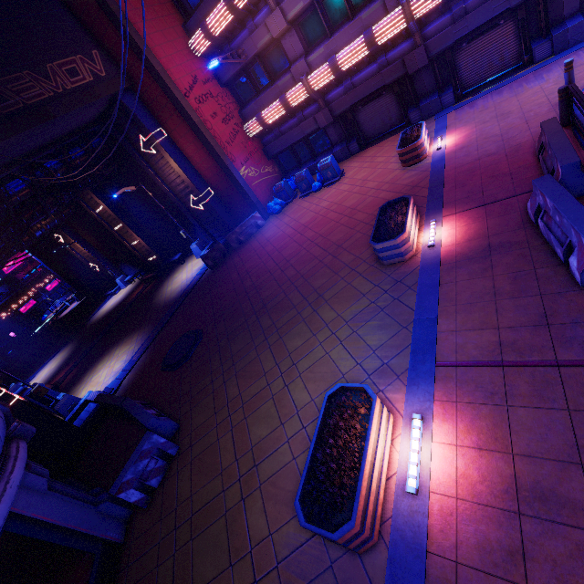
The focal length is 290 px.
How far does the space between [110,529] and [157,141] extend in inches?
651

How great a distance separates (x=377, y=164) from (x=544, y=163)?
26.0 feet

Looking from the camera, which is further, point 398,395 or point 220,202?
point 220,202

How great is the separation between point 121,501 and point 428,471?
7.41 metres

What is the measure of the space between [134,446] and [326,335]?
712 cm

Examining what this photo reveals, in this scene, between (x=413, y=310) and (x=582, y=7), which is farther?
(x=582, y=7)

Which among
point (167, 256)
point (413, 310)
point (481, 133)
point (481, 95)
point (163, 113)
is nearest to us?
point (413, 310)

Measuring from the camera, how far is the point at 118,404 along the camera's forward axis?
9.94 meters

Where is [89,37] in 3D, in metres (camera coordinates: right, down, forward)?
(-9.44, -11.87, 13.64)

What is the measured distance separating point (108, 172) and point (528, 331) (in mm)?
22302

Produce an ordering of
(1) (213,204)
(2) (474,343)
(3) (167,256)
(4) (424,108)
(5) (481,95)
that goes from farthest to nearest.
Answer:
(3) (167,256), (1) (213,204), (4) (424,108), (5) (481,95), (2) (474,343)

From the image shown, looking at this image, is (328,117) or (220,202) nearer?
(328,117)

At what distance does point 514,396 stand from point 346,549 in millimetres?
3464

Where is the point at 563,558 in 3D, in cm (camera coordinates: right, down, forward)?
(301, 295, 323)

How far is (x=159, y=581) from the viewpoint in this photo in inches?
223

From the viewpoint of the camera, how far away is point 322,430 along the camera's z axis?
5.16 meters

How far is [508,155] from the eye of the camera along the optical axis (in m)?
8.88

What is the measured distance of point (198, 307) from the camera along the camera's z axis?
47.1ft

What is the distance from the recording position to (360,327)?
7.37m

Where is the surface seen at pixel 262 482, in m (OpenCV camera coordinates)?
(-0.60, 3.85, 5.91)

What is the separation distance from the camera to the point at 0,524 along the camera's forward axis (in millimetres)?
4367

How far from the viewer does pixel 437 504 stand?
4.16 meters

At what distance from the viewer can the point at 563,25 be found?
1129 cm
